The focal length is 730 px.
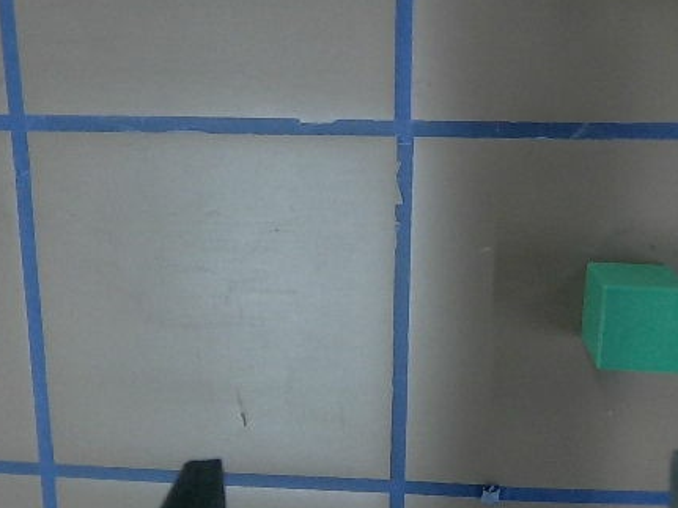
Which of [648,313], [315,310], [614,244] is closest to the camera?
[648,313]

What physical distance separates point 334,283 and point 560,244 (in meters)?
0.14

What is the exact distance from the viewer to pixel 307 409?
1.592 feet

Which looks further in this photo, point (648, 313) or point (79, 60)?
point (79, 60)

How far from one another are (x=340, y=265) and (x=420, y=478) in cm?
15.4

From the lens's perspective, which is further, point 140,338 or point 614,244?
point 140,338

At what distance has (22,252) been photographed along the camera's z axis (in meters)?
0.48

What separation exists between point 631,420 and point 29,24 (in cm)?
44.4

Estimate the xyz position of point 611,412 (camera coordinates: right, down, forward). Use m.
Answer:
(0.172, 0.101, 0.459)

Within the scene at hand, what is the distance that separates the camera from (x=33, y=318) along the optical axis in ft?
1.62

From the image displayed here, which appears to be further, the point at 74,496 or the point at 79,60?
the point at 74,496

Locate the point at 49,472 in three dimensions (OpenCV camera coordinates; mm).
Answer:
(-197, 149, 522)

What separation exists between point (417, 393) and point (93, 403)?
21.6 centimetres

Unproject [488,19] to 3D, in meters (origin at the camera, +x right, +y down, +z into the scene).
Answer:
(0.085, -0.134, 0.407)

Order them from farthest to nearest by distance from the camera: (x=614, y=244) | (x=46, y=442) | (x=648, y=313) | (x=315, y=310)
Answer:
(x=46, y=442) > (x=315, y=310) > (x=614, y=244) > (x=648, y=313)

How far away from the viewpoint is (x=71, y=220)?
18.59 inches

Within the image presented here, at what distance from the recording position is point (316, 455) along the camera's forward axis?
1.618 feet

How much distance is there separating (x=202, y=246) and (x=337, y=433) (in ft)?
0.49

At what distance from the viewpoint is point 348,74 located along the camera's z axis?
1.397 ft

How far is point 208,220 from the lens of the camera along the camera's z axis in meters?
0.46

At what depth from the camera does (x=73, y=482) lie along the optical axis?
1.712ft

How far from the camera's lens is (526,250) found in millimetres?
439

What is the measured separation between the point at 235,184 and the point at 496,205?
0.16 metres
